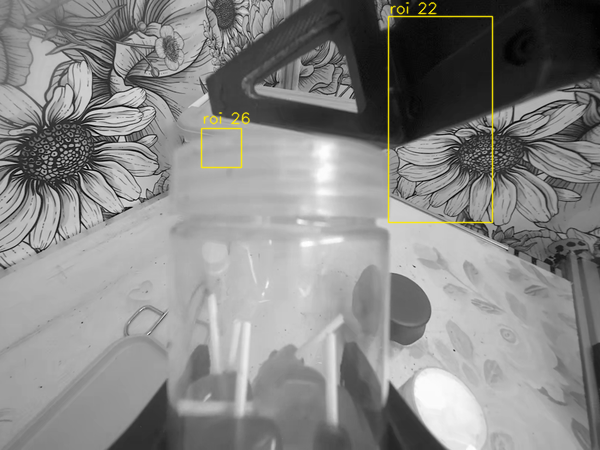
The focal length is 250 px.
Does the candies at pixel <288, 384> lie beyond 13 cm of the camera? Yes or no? no
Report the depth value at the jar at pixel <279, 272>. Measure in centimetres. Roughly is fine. about 6 cm
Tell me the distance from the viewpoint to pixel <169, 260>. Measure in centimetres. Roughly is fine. about 42 cm
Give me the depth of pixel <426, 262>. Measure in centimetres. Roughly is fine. about 49 cm
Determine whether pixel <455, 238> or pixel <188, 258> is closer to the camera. pixel <188, 258>
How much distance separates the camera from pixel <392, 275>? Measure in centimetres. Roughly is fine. about 32 cm
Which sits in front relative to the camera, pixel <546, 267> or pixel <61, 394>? pixel <61, 394>
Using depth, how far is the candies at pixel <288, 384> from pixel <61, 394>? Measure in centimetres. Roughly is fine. about 36 cm
